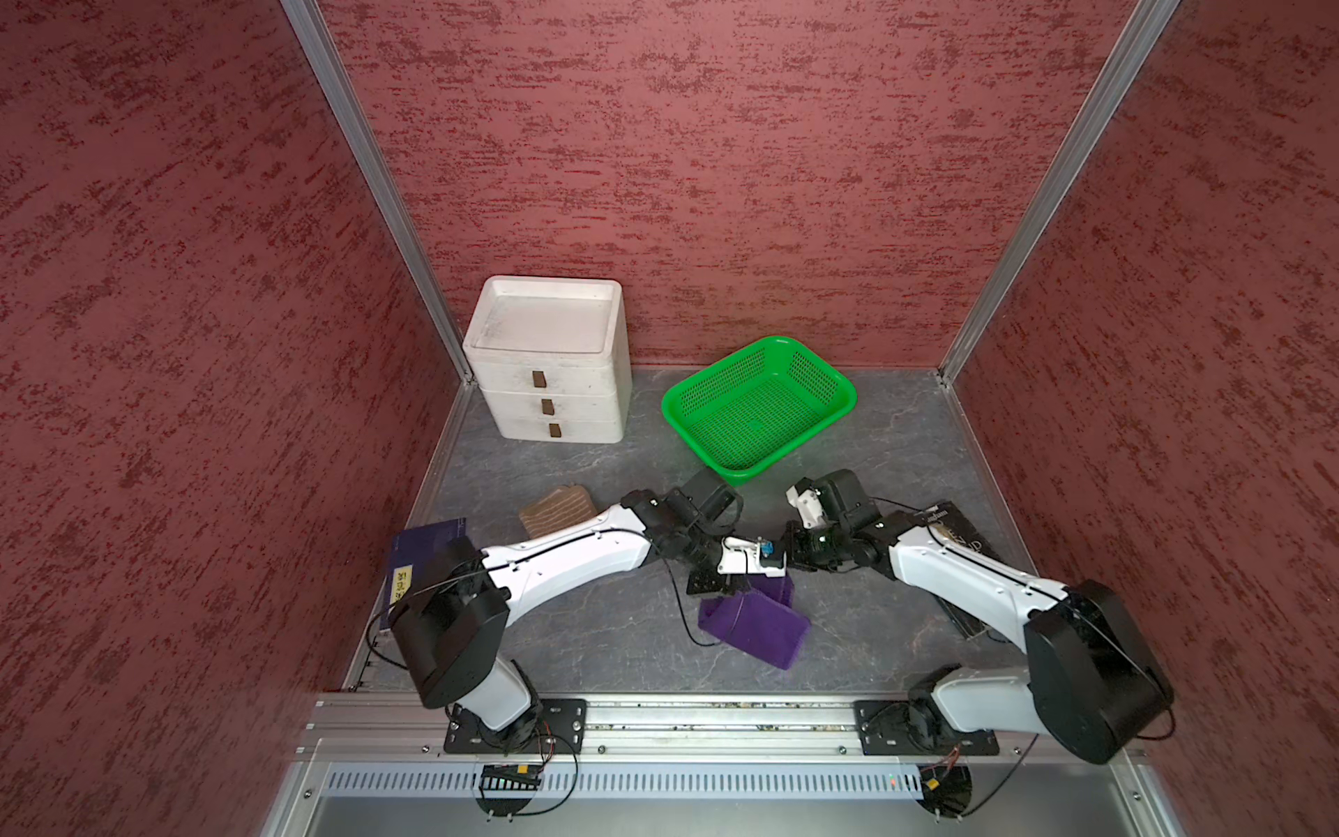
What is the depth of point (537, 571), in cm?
47.8
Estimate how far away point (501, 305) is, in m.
1.014
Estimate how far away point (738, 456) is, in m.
1.066
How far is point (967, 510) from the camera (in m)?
0.998
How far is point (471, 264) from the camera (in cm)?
105.0
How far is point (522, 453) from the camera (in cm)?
108.1
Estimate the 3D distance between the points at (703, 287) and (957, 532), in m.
0.699
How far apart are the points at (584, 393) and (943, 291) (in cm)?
80.0
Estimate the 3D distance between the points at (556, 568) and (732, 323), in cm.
80.2
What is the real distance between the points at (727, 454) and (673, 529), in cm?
49.1
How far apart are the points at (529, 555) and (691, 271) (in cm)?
73.6
